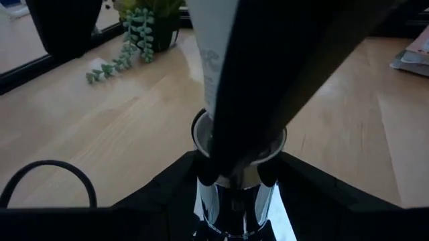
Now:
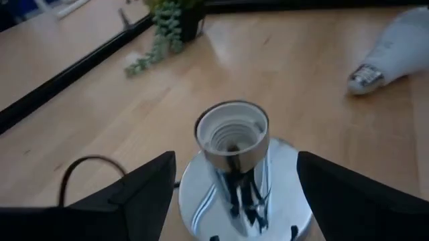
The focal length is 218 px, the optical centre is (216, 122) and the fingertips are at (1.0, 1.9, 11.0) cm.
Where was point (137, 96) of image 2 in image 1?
[99, 103]
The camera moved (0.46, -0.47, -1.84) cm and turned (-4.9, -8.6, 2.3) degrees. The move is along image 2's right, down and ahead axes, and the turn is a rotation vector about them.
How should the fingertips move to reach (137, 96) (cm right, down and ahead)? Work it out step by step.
Match in image 1: (99, 103)
Lens distortion: small
Without the rotation = (99, 103) rotated by (4.9, 8.6, -2.3) degrees = (136, 90)
Shift in y = 90 − 96 = -6 px, too small to triangulate
Depth by eye ≈ 30.6 cm
Right of the camera = (x − centre x) × depth ÷ focal length = (137 − 216) × 30.6 ÷ 218 = -11.1 cm
Down from the camera = (y − centre y) × depth ÷ focal length = (96 − 122) × 30.6 ÷ 218 = -3.6 cm
From the fingertips = (right, down, depth) − fingertips = (-11.1, -3.6, 30.6) − (1.0, 1.9, 11.0) = (-12.1, -5.5, 19.6) cm
Is that point where the fingertips would close? no
